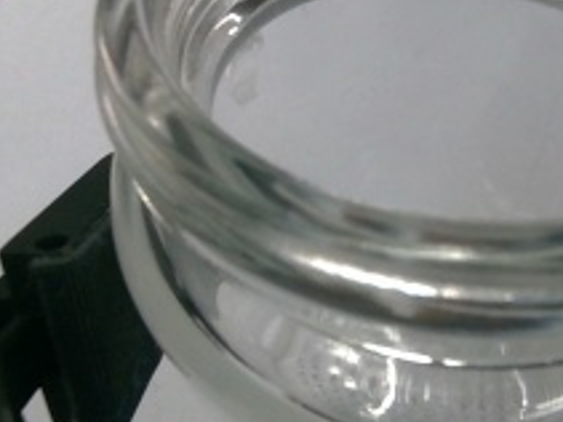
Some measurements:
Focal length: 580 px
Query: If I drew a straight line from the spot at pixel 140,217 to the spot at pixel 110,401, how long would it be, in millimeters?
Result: Roughly 25 mm
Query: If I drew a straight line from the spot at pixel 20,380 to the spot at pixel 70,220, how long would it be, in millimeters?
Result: Roughly 21 mm
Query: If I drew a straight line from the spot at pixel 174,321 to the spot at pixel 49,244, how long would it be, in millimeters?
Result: Roughly 20 mm
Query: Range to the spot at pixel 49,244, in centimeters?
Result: Roughly 8.1 cm
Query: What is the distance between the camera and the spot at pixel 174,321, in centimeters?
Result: Roughly 7.5 cm
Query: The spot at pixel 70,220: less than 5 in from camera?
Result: Yep
